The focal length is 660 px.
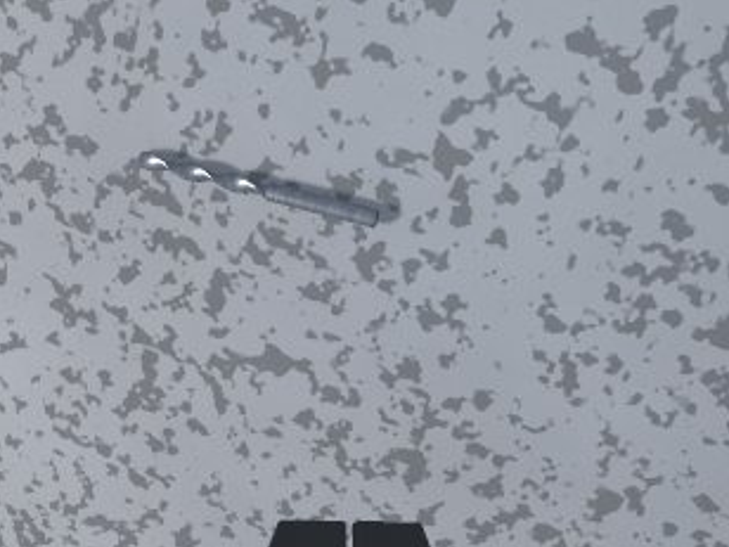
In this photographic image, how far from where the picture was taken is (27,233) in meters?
0.151

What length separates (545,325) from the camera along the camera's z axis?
0.448 feet

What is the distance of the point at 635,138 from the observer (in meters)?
0.120

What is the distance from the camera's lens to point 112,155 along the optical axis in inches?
5.52

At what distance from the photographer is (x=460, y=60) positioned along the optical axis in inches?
4.75

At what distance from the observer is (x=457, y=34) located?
0.391 feet

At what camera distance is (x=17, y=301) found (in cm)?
15.8

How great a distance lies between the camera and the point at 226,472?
0.539 ft

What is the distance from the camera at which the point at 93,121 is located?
0.453ft
